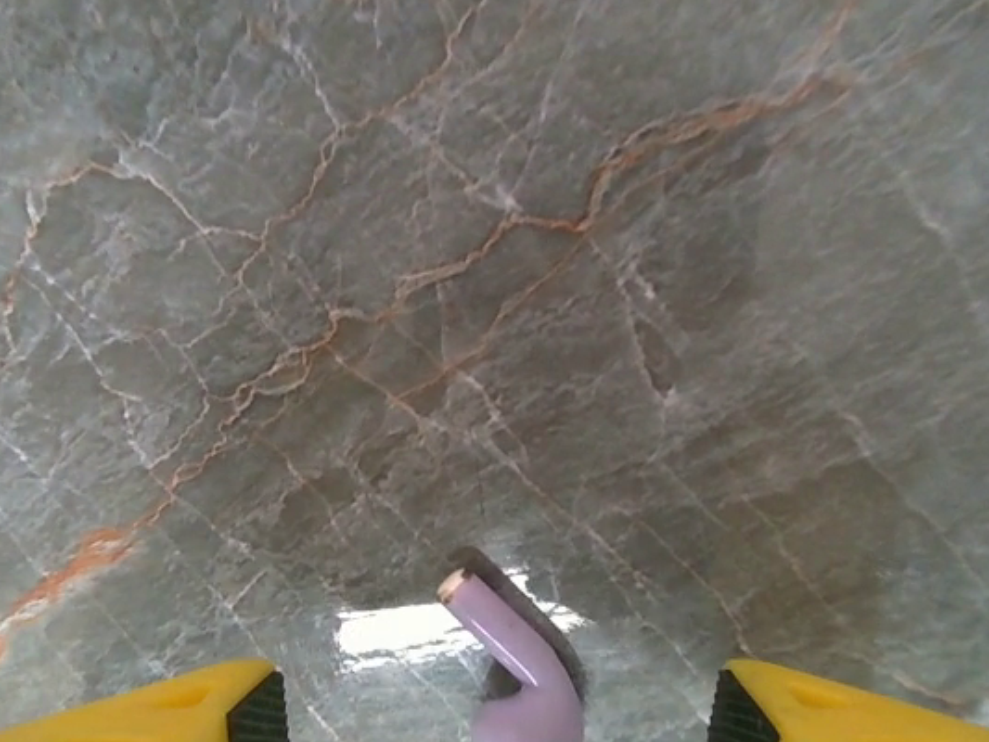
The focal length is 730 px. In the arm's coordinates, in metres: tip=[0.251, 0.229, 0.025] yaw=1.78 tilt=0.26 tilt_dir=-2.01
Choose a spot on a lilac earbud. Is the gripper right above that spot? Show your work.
Lilac earbud: pixel (527, 733)
Where the gripper would land: (510, 655)
Gap right in the image ≈ 0.003 m
Gap up in the image ≈ -0.011 m
Image right, in the arm's axes = (cos(yaw), sin(yaw)) = (cos(1.78), sin(1.78)) = (-0.208, 0.978)
Image up, in the arm's axes = (-sin(yaw), cos(yaw)) = (-0.978, -0.208)
Move = gap right * image right + gap up * image up = 0.003 * (-0.208, 0.978) + (-0.011) * (-0.978, -0.208) = (0.010, 0.005) m
Goal = tip + move = (0.251, 0.229) + (0.010, 0.005) = (0.261, 0.234) m
Distance to move = sqrt(0.010^2 + 0.005^2) = 0.011 m
Lined up (within 0.02 m)? 0.011 < 0.02, so yes
